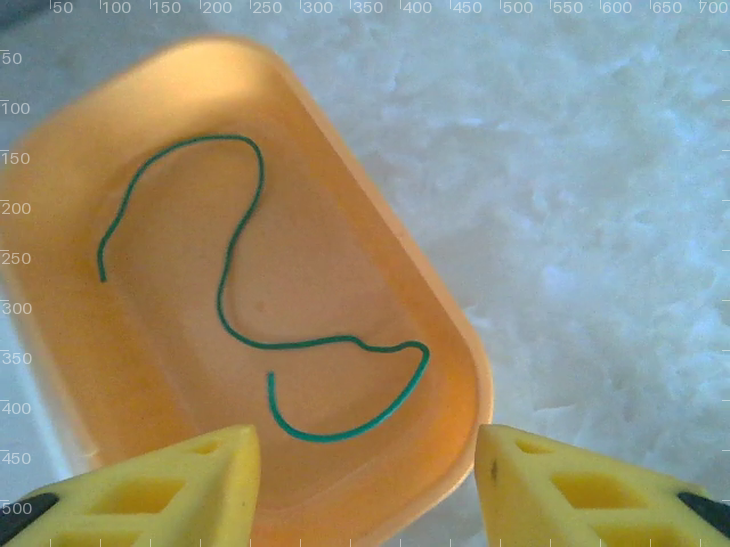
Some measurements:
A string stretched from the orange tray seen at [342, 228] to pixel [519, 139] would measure 11.9cm.
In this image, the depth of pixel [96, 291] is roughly 24.8cm.
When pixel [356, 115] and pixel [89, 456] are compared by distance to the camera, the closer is pixel [89, 456].
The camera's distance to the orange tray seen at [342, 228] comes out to 25.9cm.
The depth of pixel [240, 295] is 25.7cm.
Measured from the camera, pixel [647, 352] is 24.0cm away.
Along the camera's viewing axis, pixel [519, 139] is 26.8cm out.
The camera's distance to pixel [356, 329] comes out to 25.0cm.
